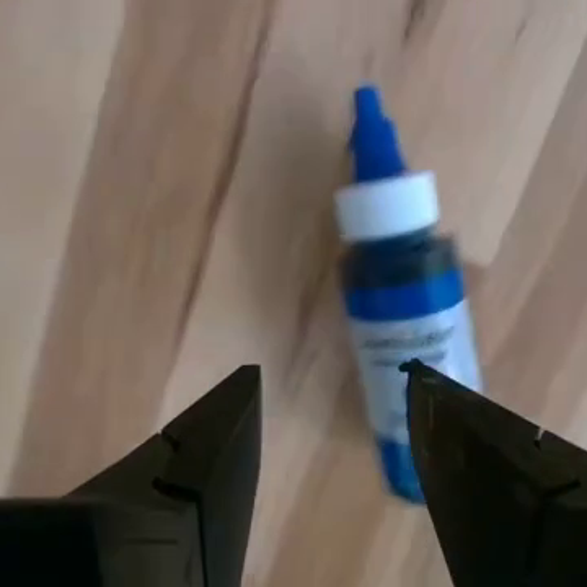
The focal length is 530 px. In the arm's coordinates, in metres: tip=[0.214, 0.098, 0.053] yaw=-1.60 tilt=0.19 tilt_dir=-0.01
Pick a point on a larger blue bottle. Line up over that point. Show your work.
Larger blue bottle: pixel (403, 310)
Going straight down, the gripper lands at: (323, 319)
Error right in the picture ≈ 0.020 m
Error up in the picture ≈ 0.009 m
Picture right, in the arm's axes = (cos(yaw), sin(yaw)) = (cos(-1.60), sin(-1.60)) = (-0.029, -1.000)
Picture up, in the arm's axes = (-sin(yaw), cos(yaw)) = (1.000, -0.029)
Move = error right · picture right + error up · picture up = 0.020 · (-0.029, -1.000) + 0.009 · (1.000, -0.029) = (0.008, -0.020) m
New position = tip + move = (0.214, 0.098) + (0.008, -0.020) = (0.222, 0.078) m
Length of the move = √(0.008² + (-0.020)²) = 0.022 m
Lined up before moving (within 0.02 m)? 0.022 ≥ 0.02, so no
